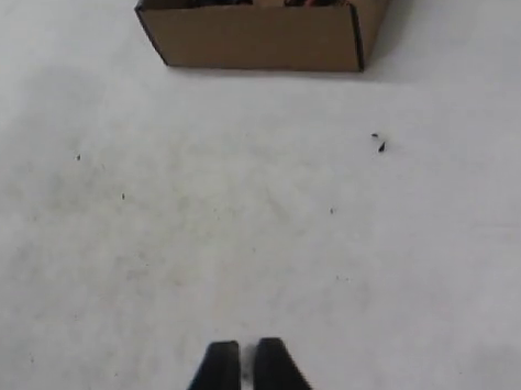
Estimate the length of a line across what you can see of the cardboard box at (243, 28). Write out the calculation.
Actual size ≈ 15.1 cm
Edges: (144, 28), (378, 28)
Size in the image = 378 - 144 = 234 px
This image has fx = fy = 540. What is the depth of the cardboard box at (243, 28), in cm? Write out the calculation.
Distance = focal length × actual size / size in the image = 540 × 15.1 / 234 = 34.8 cm
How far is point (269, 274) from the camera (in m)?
0.285
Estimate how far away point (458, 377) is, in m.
0.233
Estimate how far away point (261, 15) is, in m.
0.317
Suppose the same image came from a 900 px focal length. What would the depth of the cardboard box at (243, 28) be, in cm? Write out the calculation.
Distance = focal length × actual size / size in the image = 900 × 15.1 / 234 = 58.1 cm
